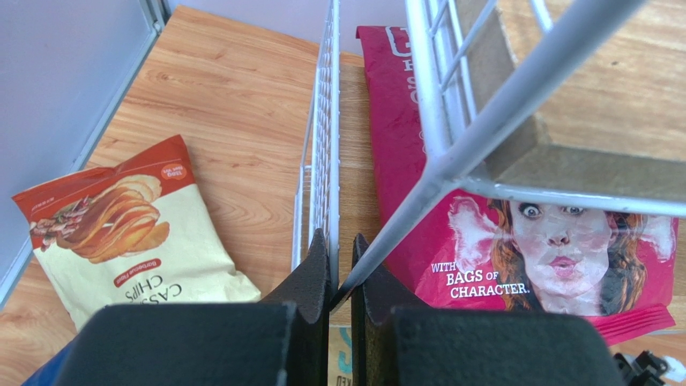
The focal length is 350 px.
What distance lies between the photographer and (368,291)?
0.285ft

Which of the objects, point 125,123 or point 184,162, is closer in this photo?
point 184,162

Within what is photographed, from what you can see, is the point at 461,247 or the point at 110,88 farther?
the point at 110,88

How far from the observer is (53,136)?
426 millimetres

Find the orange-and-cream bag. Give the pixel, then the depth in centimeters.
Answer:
[120, 233], 34.6 centimeters

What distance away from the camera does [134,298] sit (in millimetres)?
326

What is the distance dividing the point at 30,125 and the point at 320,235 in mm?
443

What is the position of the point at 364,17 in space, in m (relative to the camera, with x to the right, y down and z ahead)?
(0.026, -0.278, 0.538)

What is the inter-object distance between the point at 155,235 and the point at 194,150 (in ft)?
0.540

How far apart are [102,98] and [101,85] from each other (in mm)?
19

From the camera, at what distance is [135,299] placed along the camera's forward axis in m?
0.326

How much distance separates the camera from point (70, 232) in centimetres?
34.6

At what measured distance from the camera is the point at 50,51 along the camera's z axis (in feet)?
1.294

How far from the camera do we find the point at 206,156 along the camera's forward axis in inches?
18.79

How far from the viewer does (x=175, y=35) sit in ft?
1.807

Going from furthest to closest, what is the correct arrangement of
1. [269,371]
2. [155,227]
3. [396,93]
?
1. [155,227]
2. [396,93]
3. [269,371]

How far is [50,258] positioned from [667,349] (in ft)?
2.587

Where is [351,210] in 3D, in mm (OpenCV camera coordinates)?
(2, 9, 209)
